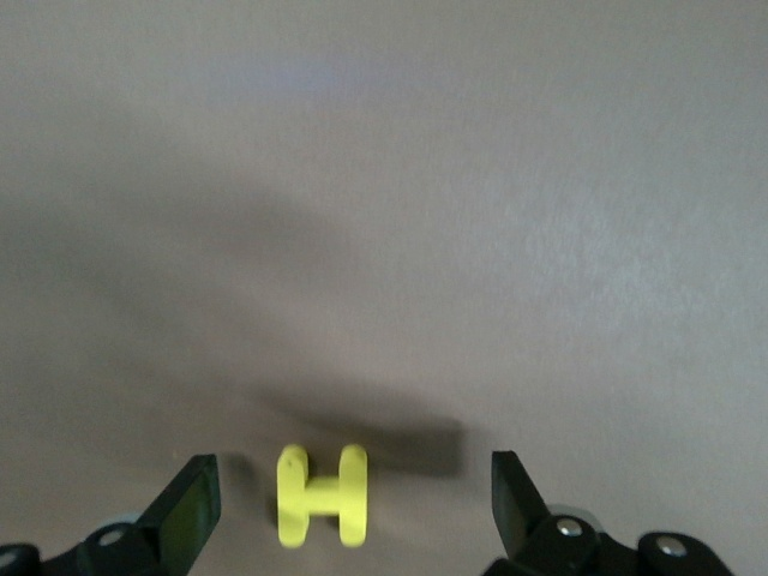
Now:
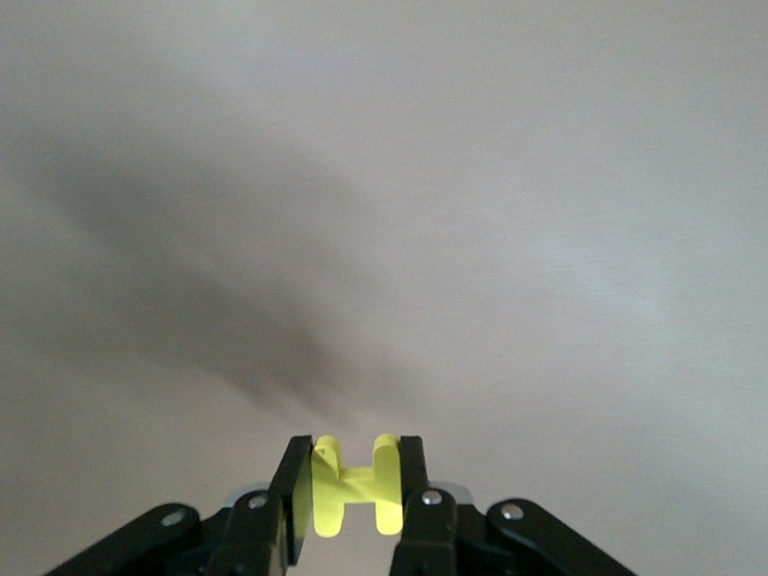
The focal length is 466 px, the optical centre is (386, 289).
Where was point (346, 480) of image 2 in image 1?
moved
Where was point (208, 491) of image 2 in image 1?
[552, 478]
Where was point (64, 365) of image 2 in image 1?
[344, 314]
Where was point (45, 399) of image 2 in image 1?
[315, 368]
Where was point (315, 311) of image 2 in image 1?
[701, 201]
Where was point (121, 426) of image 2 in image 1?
[429, 397]
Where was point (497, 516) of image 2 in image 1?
on the gripper
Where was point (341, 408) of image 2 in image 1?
[735, 336]
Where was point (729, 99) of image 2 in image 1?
out of view
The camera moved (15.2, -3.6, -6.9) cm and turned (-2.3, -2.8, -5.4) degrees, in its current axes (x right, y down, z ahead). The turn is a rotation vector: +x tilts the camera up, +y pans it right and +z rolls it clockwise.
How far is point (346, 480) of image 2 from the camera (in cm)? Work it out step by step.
Same point in image 1: it moved, so can't triangulate
Estimated depth ≈ 14.3 cm
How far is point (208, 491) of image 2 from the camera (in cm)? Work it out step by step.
Same point in image 1: (552, 478)
Lens distortion: small
Corrected for the turn = (552, 478) rotated by (2.3, 2.8, 5.4) degrees = (557, 475)
Parallax in x = 557 - 208 = 349 px
Pixels from centre = 557 - 386 = 171 px
Depth = (focal length × move right - pixels from centre × move ahead) / parallax = (466 × 15.2 - 171 × (-6.9)) / 349 = (7083.2 - (-1179.9)) / 349 = 8263.1 / 349 = 23.7 cm
